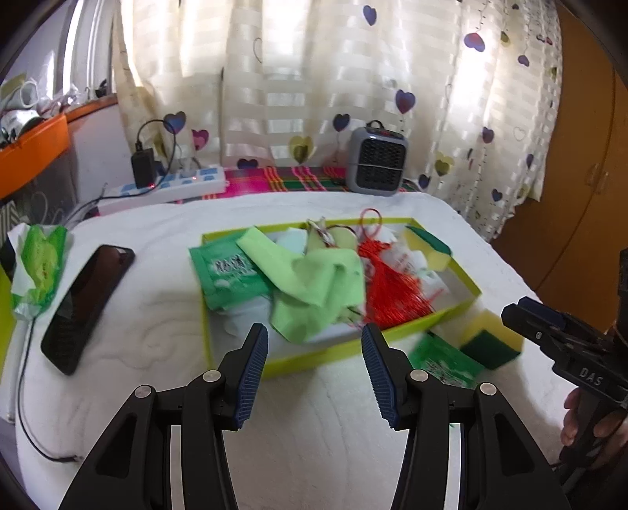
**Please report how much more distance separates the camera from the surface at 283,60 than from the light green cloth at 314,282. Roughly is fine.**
Roughly 18cm.

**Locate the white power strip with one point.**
169,184

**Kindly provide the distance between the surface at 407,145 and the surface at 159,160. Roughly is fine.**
Roughly 50cm.

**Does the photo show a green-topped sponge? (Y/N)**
Y.

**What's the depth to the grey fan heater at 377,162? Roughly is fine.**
Roughly 41cm.

